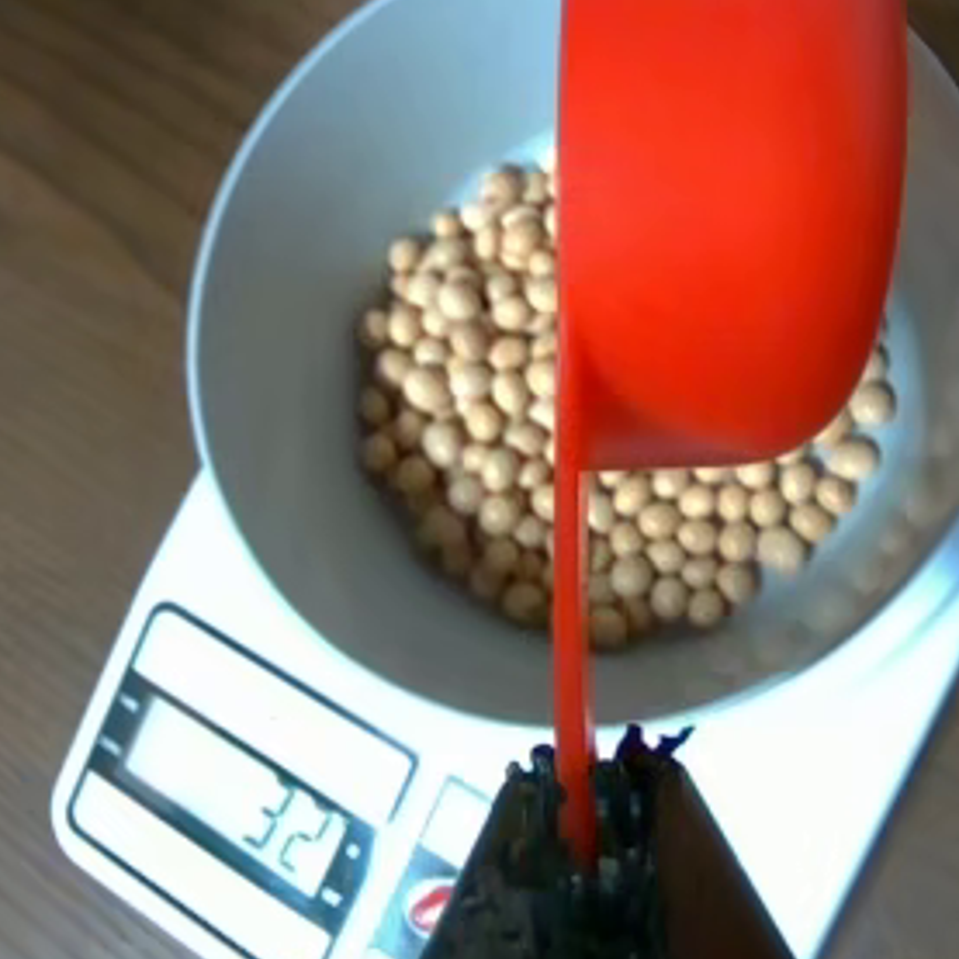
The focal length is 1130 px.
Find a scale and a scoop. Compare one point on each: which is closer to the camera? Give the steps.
Scale: pixel (278, 780), depth: about 22.9 cm
Scoop: pixel (732, 15), depth: about 9.1 cm
Compare the depths: 9.1 < 22.9
Closer: scoop
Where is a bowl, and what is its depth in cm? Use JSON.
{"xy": [417, 98], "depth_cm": 18.8}
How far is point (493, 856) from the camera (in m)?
0.083
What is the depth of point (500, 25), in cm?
18.4
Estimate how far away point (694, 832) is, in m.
0.074
